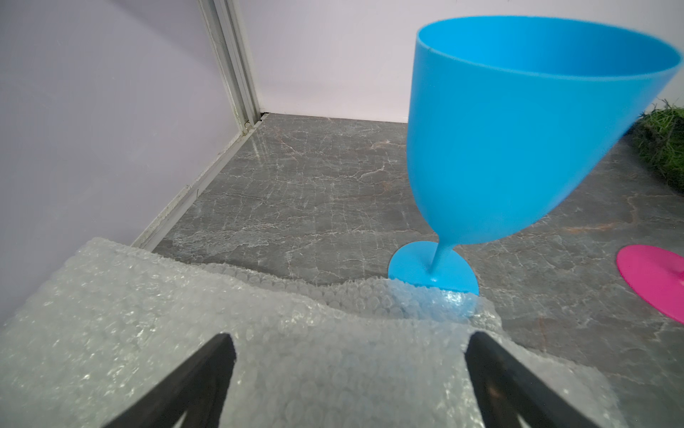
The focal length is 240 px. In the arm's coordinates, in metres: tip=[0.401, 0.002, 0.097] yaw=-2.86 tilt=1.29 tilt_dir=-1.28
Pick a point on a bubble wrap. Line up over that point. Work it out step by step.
Bubble wrap: at (140, 307)
Where the gripper would land: (345, 400)
Offset right in the image ~ -0.153 m
Offset up in the image ~ 0.051 m
Image right, in the arm's axes = (cos(yaw), sin(yaw)) = (cos(-2.86), sin(-2.86)) = (-0.961, -0.278)
Image up, in the arm's axes = (-sin(yaw), cos(yaw)) = (0.278, -0.961)
Move = offset right * image right + offset up * image up = -0.153 * (-0.961, -0.278) + 0.051 * (0.278, -0.961) = (0.161, -0.006) m
Goal = tip + move = (0.401, 0.002) + (0.161, -0.006) = (0.562, -0.004) m
Length of the move = sqrt(0.161**2 + (-0.006)**2) = 0.161 m
Lined up before moving (within 0.02 m)? 0.161 >= 0.02, so no
